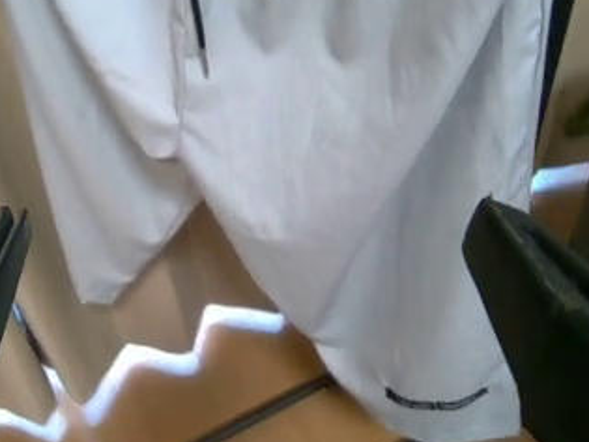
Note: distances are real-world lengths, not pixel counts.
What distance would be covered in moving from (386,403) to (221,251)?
0.42 meters

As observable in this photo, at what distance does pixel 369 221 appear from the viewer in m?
0.48

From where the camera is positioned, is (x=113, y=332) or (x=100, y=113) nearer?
(x=100, y=113)

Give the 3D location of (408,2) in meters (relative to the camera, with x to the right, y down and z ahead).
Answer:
(0.063, -0.124, 0.370)

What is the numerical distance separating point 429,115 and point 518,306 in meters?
0.28

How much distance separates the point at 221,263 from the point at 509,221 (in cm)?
89.0

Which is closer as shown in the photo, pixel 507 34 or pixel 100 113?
pixel 507 34

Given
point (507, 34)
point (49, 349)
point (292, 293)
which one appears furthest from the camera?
point (49, 349)

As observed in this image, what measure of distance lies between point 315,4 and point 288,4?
1.7cm

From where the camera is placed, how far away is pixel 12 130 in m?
0.68

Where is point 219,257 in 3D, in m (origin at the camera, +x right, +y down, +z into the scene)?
(-0.126, 0.060, 1.002)

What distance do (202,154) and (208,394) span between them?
63.4cm

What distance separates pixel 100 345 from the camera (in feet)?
3.21

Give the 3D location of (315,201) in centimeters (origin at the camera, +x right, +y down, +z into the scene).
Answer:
(1.3, -1.5, 47.4)

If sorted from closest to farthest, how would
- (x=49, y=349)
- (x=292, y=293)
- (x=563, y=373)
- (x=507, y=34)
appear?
(x=563, y=373), (x=507, y=34), (x=292, y=293), (x=49, y=349)

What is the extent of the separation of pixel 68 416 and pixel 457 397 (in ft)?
2.17

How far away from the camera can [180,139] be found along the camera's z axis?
48.4 centimetres

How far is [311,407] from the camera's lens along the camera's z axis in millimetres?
995

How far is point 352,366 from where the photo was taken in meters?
0.68

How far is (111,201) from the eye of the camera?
0.65 meters

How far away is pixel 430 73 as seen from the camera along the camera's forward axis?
38.2 cm

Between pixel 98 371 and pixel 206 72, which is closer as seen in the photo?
pixel 206 72

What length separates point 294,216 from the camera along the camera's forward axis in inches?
19.13
